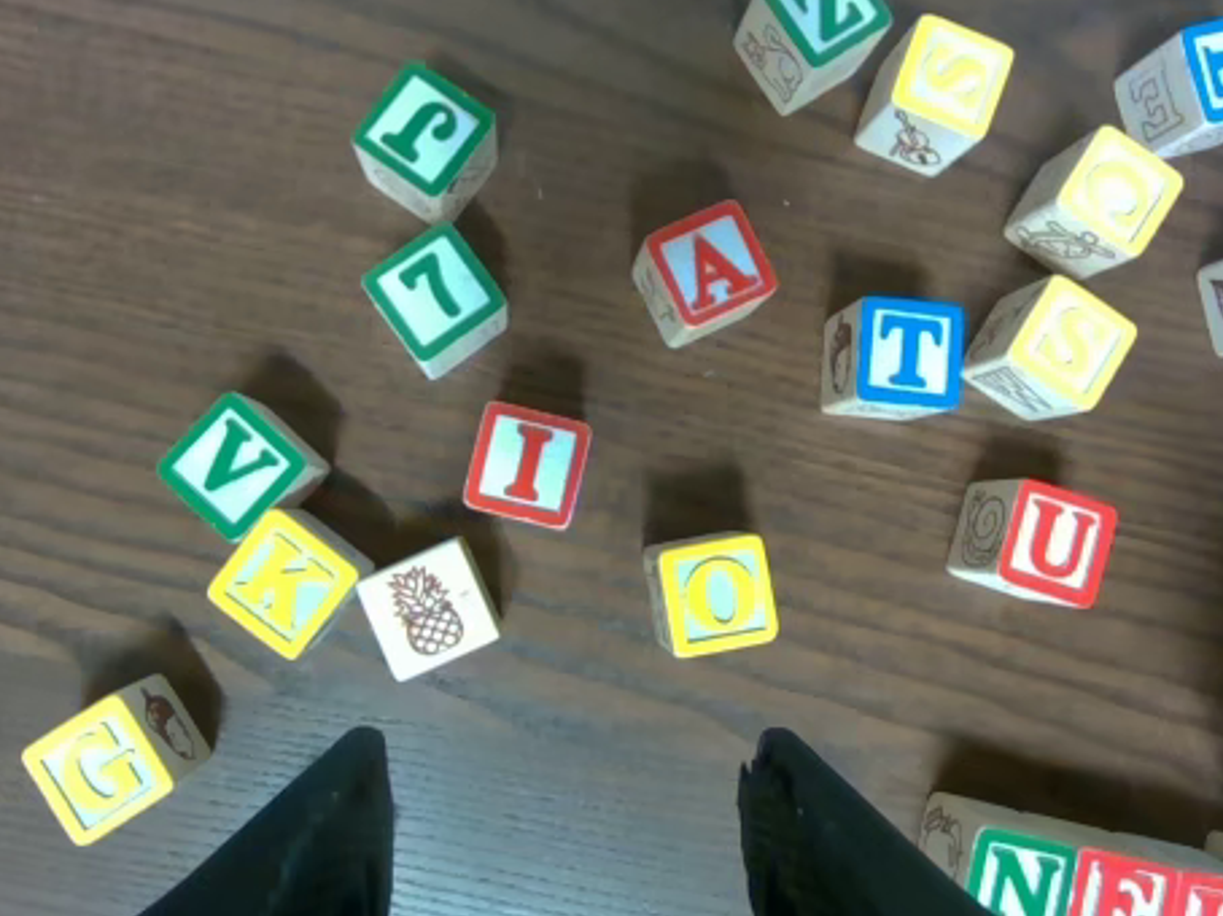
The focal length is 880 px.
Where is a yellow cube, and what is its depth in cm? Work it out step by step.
Position in the image: (289, 577)
Edge pixels: (251, 629), (328, 529)
Size in the image = sqrt((328 - 251)^2 + (629 - 529)^2) = 126 px
Physical size: about 3.3 cm
Distance = focal length * physical size / size in the image = 880 * 3.3 / 126 = 23.0 cm
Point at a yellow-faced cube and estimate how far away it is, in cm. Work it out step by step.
Position in the image: (712, 599)
Edge pixels: (652, 605), (771, 583)
Size in the image = sqrt((771 - 652)^2 + (605 - 583)^2) = 121 px
Physical size: about 3.3 cm
Distance = focal length * physical size / size in the image = 880 * 3.3 / 121 = 24.0 cm
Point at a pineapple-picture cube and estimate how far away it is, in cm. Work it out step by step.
Position in the image: (426, 599)
Edge pixels: (376, 632), (483, 587)
Size in the image = sqrt((483 - 376)^2 + (632 - 587)^2) = 116 px
Physical size: about 3.1 cm
Distance = focal length * physical size / size in the image = 880 * 3.1 / 116 = 23.5 cm
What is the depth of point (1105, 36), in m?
0.29
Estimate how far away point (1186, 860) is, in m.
0.25
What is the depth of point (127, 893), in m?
0.26
